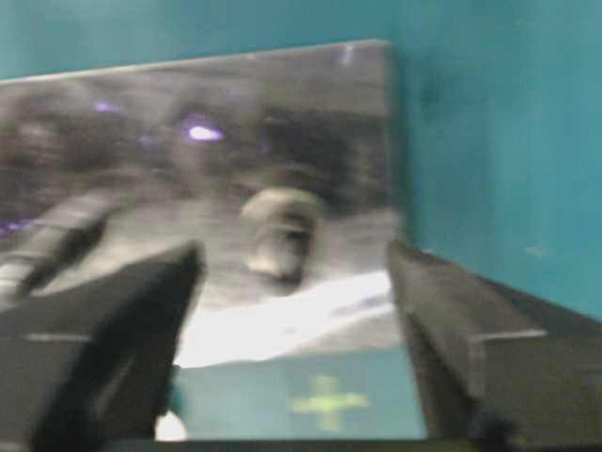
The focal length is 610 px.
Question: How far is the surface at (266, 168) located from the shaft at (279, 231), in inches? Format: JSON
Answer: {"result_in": 1.5}

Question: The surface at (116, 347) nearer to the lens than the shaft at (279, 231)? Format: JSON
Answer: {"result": true}

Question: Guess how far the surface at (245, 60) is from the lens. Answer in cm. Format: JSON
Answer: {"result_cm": 18.2}

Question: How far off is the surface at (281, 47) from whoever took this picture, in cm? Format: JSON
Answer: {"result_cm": 20.2}

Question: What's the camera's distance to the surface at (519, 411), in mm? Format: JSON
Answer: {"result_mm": 78}

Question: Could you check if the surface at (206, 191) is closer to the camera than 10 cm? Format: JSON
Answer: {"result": false}

